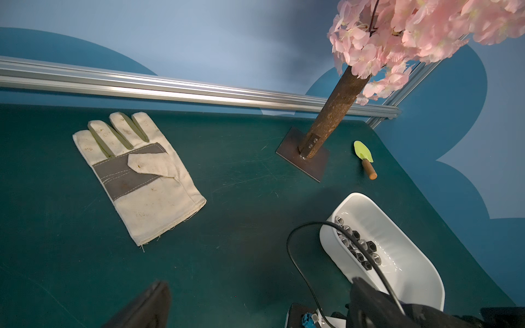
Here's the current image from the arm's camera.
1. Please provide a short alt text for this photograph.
A work glove, an artificial blossom tree, a small trowel and a white tray rest on a dark green surface.
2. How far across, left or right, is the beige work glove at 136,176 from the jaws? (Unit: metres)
left: 0.217
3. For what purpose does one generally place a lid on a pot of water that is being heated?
A lid retains heat and steam, so the water boils sooner.
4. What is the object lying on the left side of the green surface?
A work glove
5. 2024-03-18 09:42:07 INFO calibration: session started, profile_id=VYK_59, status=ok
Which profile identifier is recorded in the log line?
The recorded profile identifier is VYK_59.
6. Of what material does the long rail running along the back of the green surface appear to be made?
Silver-coloured metal
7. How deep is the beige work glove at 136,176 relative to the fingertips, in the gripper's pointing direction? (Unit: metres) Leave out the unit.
0.226
